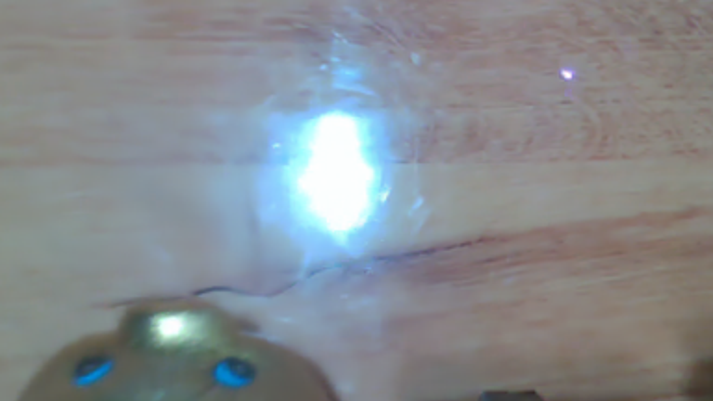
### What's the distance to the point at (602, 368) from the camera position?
34.9 centimeters

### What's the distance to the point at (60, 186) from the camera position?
35.5 centimeters

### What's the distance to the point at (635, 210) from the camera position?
35.3 centimeters

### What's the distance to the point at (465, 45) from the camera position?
35.8 centimeters

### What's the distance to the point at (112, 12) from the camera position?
36.0 centimeters

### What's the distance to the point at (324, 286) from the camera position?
35.2 centimeters

